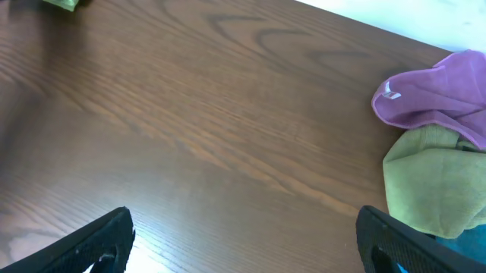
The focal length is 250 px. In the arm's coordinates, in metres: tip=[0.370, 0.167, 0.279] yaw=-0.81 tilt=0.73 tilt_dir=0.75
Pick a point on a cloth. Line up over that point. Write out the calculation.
Cloth: at (434, 163)
Spot straight below the gripper: (239, 216)
Gap right in the image ≈ 0.283 m
Gap up in the image ≈ 0.073 m
Image right, in the arm's axes = (cos(yaw), sin(yaw)) = (cos(-0.81), sin(-0.81)) = (0.689, -0.724)
Image up, in the arm's axes = (-sin(yaw), cos(yaw)) = (0.724, 0.689)
Move = gap right × image right + gap up × image up = 0.283 × (0.689, -0.724) + 0.073 × (0.724, 0.689) = (0.248, -0.155) m
New position = tip + move = (0.370, 0.167) + (0.248, -0.155) = (0.618, 0.012) m
Distance to move = √(0.248² + (-0.155)²) = 0.292 m
Lined up already (within 0.02 m)? 0.292 ≥ 0.02, so no
